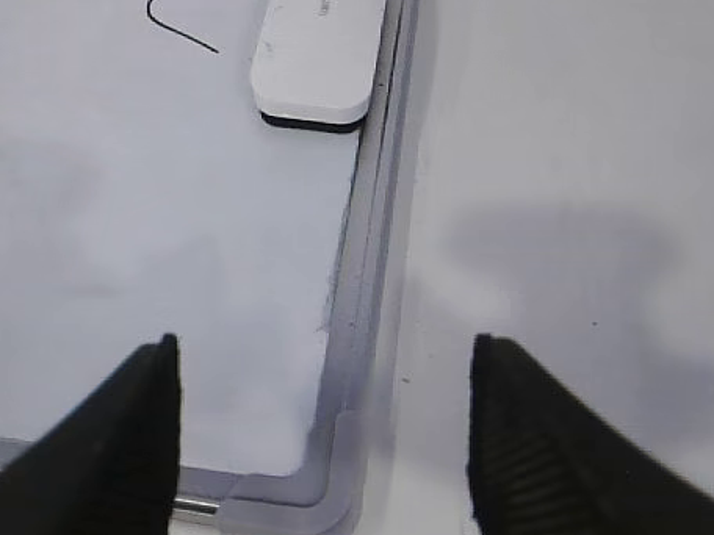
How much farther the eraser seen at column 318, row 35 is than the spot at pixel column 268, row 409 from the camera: 79 mm.
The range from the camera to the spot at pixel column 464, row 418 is 323 mm.
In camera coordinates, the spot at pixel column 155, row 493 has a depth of 104 mm.
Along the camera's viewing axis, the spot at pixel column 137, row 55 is 417 mm out.
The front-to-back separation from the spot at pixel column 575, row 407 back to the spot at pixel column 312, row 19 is 294 mm.
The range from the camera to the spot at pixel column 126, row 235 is 353 mm.
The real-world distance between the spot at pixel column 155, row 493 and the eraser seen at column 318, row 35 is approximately 320 mm.
